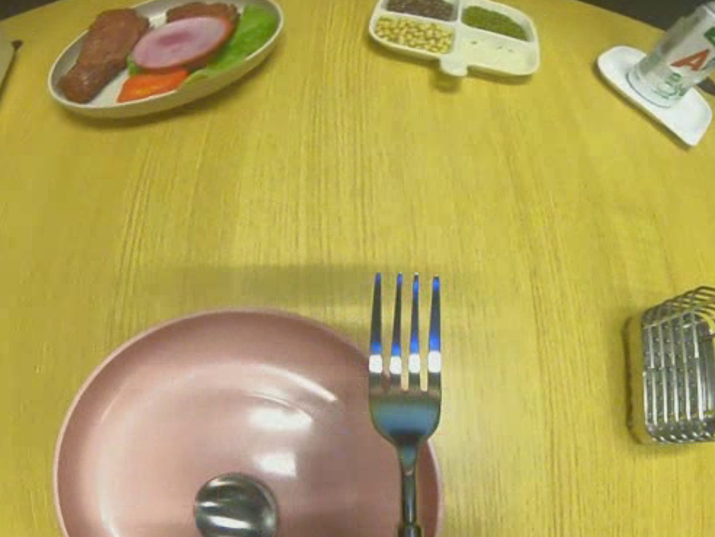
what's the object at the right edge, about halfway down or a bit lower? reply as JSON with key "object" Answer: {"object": "metal wire basket"}
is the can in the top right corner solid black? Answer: No, it's mostly white.
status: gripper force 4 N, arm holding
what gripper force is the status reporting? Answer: The reported gripper force is 4 N.
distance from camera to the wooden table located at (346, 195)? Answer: 30.9 cm.
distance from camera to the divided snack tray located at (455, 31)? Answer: 39.0 cm.
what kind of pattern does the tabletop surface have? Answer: It has a streaky wood grain pattern.
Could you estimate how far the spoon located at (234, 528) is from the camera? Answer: 19.2 cm.
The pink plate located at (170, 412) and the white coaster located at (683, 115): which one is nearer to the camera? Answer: The pink plate.
